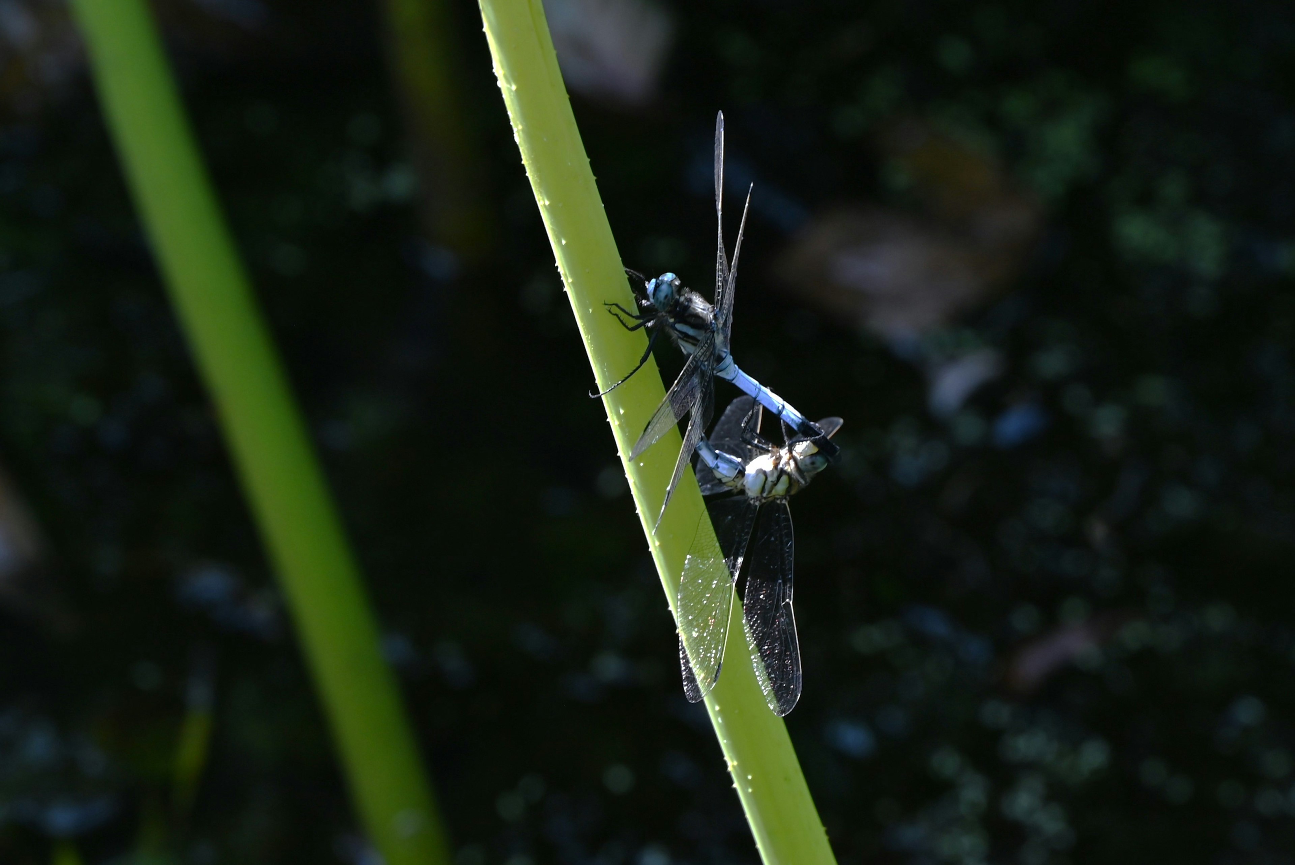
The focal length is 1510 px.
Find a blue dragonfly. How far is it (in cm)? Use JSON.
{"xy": [702, 349], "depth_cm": 28.2}
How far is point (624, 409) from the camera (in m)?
0.203
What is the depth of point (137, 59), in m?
0.337
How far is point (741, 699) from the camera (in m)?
0.205
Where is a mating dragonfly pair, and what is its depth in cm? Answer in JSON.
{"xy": [730, 475], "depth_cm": 28.1}
